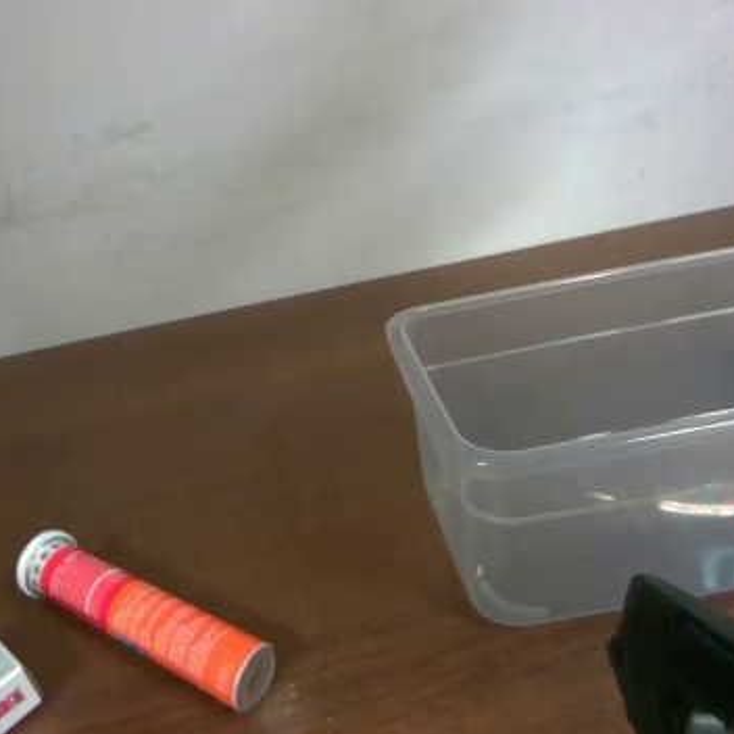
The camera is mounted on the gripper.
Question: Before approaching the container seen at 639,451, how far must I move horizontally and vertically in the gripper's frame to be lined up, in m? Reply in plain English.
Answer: To line the gripper up with the container seen at 639,451 in its own frame, it should move 0.118 meters to the right and 0.053 meters down.

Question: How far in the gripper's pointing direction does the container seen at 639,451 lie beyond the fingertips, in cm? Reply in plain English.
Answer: The container seen at 639,451 lies ahead of the gripper tips, along the gripper axis, by 12.7 centimeters.

